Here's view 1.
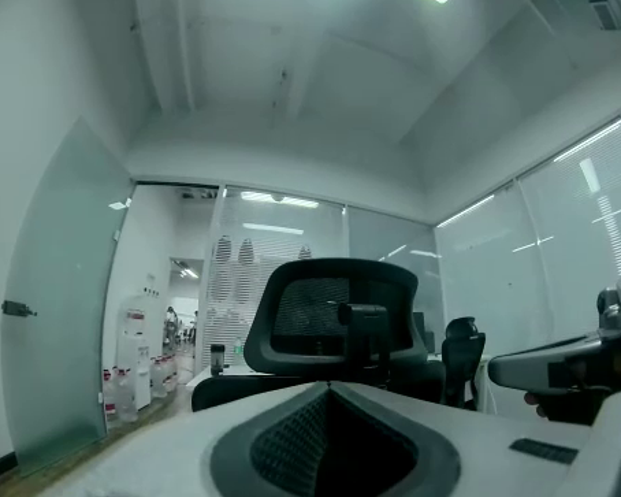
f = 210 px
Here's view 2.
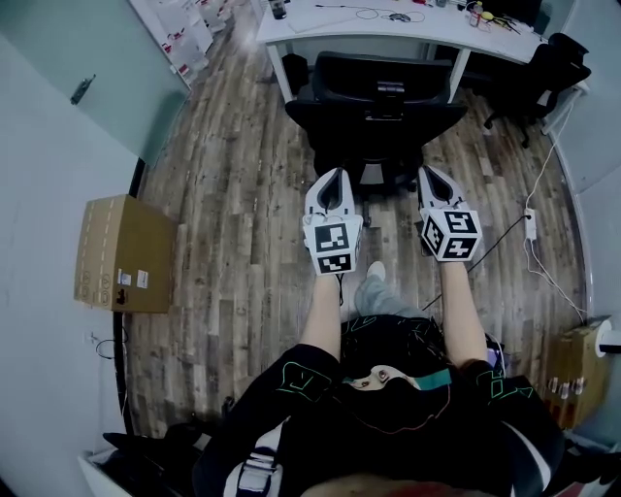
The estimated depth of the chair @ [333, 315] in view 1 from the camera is 32 centimeters.
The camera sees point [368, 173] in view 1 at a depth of 258 centimeters.
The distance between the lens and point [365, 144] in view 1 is 279 centimeters.
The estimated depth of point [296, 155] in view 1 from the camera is 236 centimeters.
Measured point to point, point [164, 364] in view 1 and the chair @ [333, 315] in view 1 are 330 centimeters apart.
